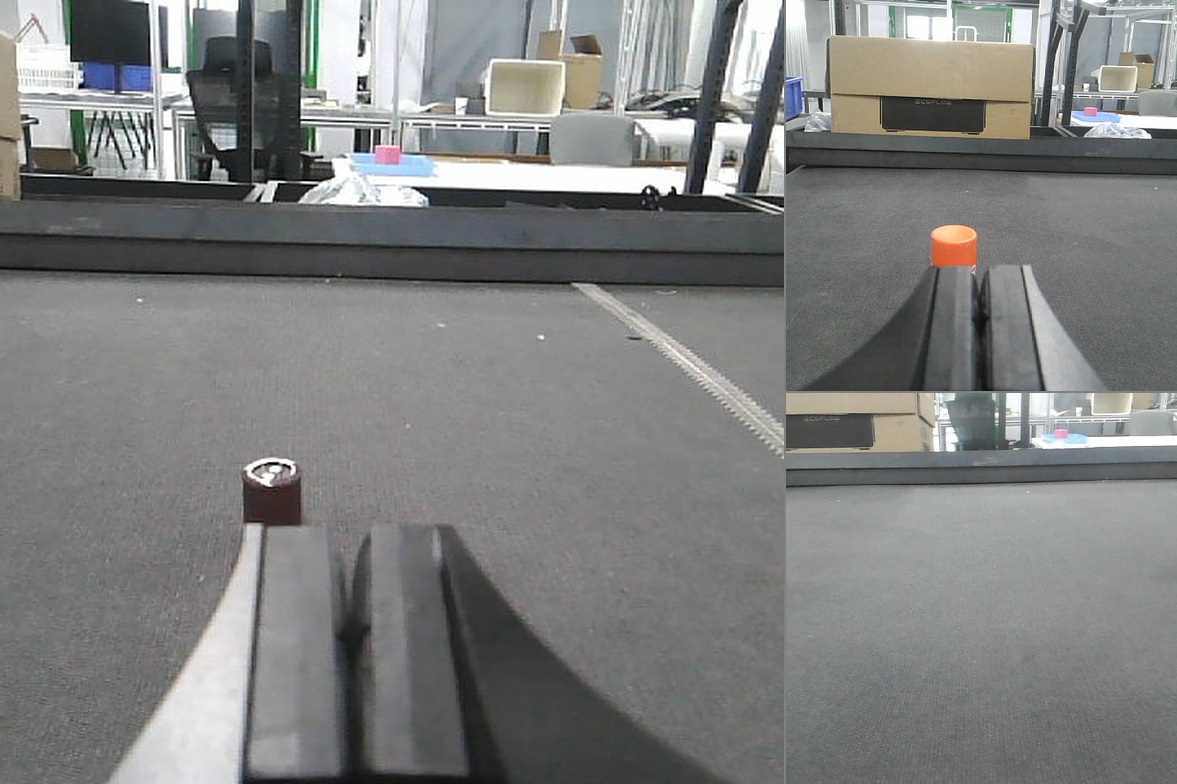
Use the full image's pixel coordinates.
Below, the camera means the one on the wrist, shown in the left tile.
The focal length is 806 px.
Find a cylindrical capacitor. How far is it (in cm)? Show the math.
Position in the image: (270, 488)
Edges: (242, 491), (302, 491)
Apparent size = 302 - 242 = 60 px
Real size ≈ 2.9 cm
Depth = focal length * real size / apparent size = 806 * 2.9 / 60 = 39.0 cm
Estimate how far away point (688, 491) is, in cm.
47.4
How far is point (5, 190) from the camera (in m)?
1.061
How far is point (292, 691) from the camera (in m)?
0.082
